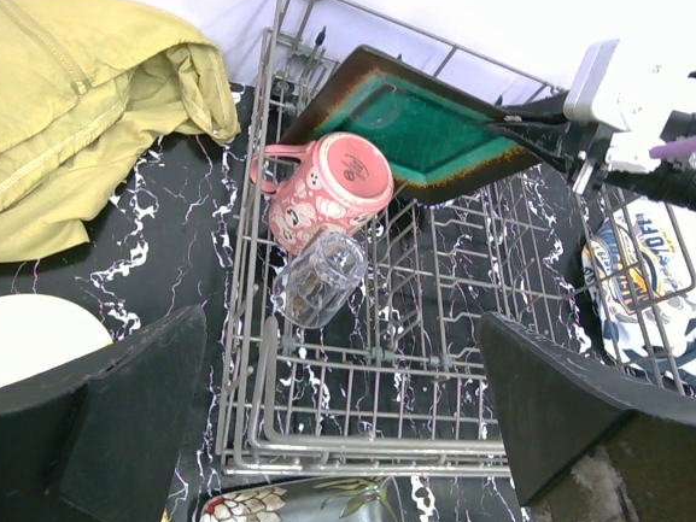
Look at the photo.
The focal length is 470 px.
From where this photo was taken, how far away is the surface at (x=439, y=285), in cm? Number only. Answer: 58.2
From the surface at (x=13, y=405), how far is the surface at (x=357, y=23), in cm? Number only. Answer: 57.6
What's the depth to the surface at (x=355, y=350), in cm? Number only. Answer: 52.4
Camera-wise, the surface at (x=533, y=252) or the surface at (x=357, y=23), which is closer? Answer: surface at (x=357, y=23)
I'm trying to tell which is farther from the camera, the surface at (x=0, y=328) or the surface at (x=501, y=345). Answer: surface at (x=0, y=328)
